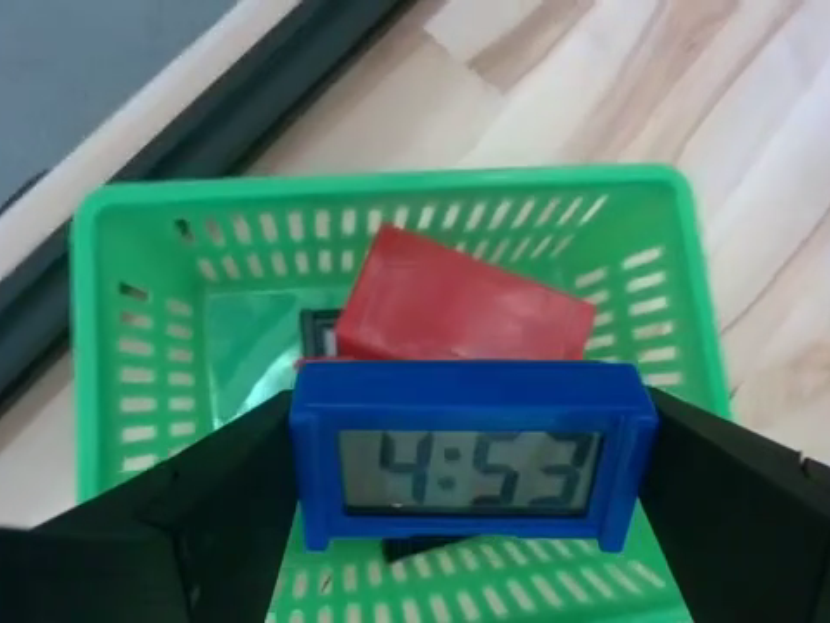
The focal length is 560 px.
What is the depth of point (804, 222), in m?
0.221
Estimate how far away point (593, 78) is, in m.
0.216
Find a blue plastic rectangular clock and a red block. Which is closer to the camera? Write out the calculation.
Blue plastic rectangular clock: at (453, 449), depth ≈ 9.5 cm
Red block: at (438, 305), depth ≈ 14.3 cm
Depths: 9.5 < 14.3
Answer: blue plastic rectangular clock
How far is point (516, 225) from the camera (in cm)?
16.1
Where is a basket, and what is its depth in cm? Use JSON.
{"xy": [206, 258], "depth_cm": 15.9}
